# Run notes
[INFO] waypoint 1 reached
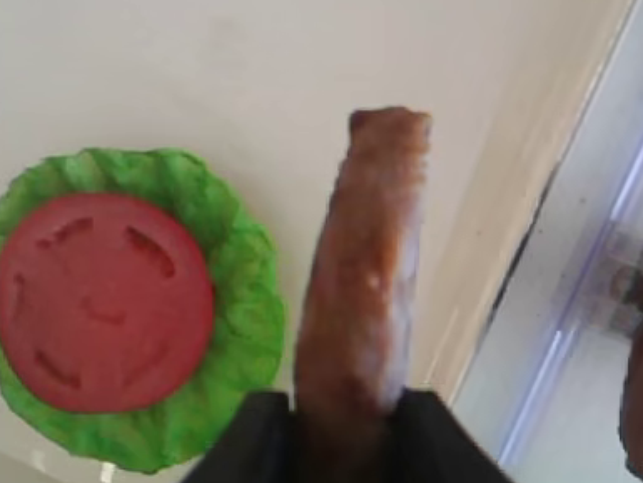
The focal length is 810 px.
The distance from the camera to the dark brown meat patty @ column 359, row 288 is 4 inches.
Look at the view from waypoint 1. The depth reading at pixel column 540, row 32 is 11 inches.
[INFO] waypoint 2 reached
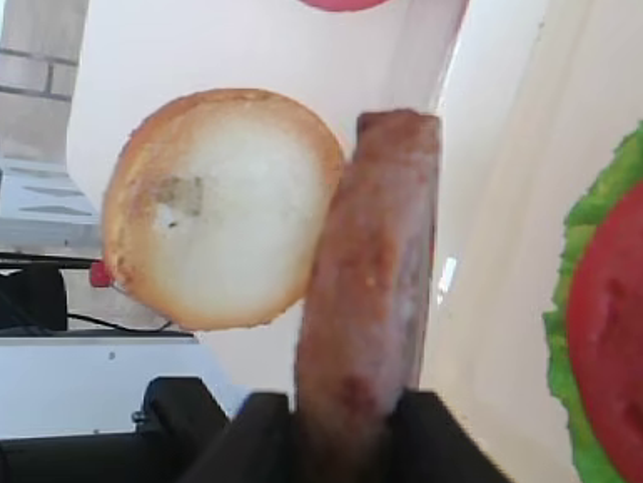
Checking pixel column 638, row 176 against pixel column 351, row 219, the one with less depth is pixel column 351, row 219.
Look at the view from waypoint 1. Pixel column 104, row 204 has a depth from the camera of 11 inches.
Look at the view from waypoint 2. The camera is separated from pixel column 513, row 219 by 10 inches.
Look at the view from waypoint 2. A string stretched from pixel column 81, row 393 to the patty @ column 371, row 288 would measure 39 inches.
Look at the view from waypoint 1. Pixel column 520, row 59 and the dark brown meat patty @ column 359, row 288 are 8 inches apart.
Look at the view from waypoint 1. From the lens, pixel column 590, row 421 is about 11 inches away.
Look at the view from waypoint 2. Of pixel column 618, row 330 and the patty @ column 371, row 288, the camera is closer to the patty @ column 371, row 288.
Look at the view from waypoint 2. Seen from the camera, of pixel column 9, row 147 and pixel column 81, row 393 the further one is pixel column 9, row 147.
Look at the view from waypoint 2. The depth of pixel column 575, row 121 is 10 inches.
